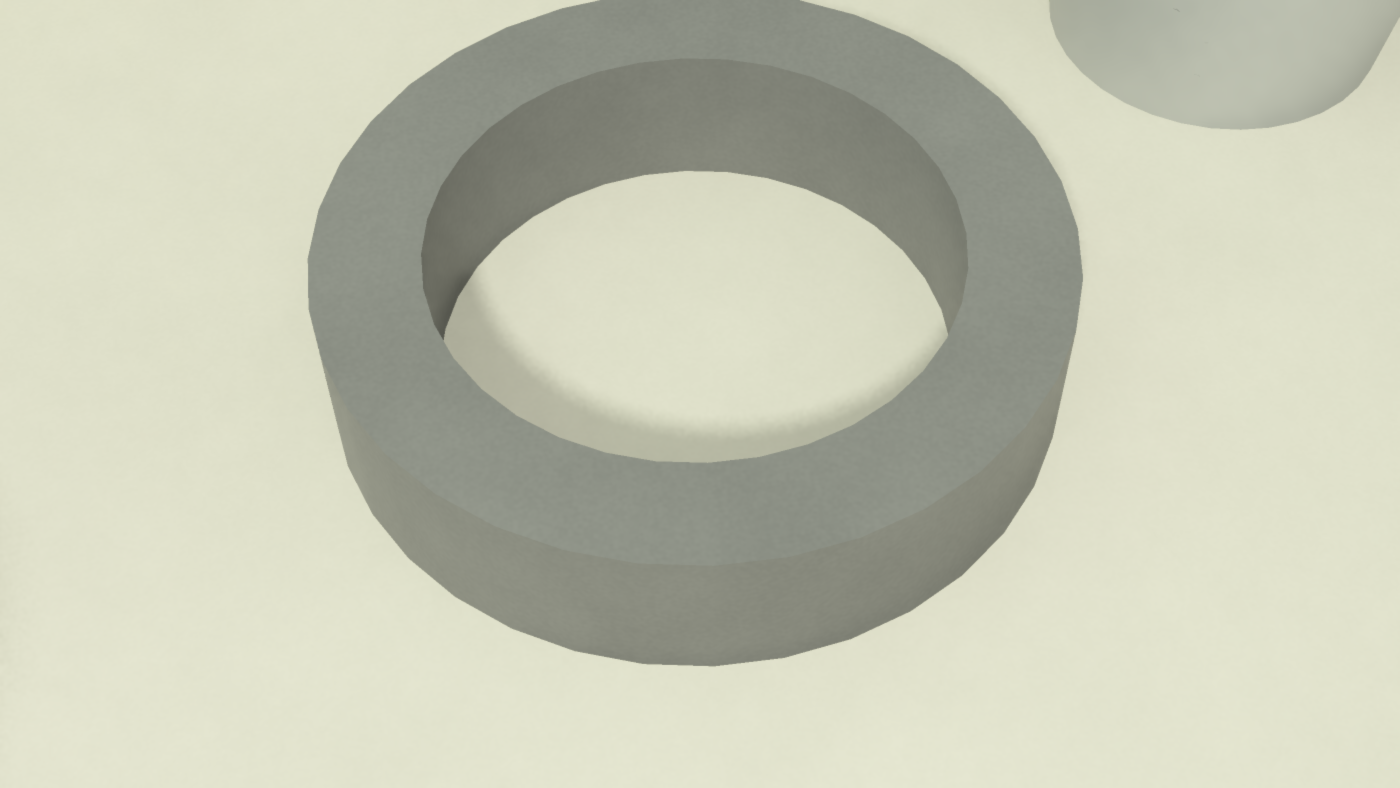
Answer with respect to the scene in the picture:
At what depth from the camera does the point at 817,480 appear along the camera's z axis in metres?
0.25

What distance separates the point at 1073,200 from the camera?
313mm

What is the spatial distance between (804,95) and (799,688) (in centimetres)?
9.3

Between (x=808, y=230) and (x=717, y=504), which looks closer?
(x=717, y=504)

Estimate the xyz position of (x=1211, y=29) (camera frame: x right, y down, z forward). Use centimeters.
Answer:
(7.9, -5.6, 30.4)

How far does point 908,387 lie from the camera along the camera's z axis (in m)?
0.26

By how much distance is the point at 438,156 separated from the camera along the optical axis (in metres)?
0.29

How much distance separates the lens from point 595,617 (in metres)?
0.26

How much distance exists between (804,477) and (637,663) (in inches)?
1.37

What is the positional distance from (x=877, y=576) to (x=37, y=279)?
141 mm

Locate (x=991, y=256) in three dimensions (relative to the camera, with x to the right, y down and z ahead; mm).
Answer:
(40, -19, 274)

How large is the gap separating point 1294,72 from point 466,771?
6.64 inches

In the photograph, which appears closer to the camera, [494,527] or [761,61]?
[494,527]

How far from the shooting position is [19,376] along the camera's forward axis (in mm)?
292

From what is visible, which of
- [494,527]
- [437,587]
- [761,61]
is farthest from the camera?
[761,61]

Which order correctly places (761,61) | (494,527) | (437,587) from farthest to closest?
(761,61) → (437,587) → (494,527)

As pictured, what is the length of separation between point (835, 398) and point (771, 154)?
0.05m

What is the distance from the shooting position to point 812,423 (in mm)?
286

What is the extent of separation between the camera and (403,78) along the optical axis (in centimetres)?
33.2

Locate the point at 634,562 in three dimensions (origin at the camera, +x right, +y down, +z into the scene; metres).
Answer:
(-0.008, 0.021, 0.243)

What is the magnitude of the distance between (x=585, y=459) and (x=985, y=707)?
6.1cm

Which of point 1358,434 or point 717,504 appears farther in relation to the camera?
point 1358,434

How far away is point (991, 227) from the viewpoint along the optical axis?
277 mm
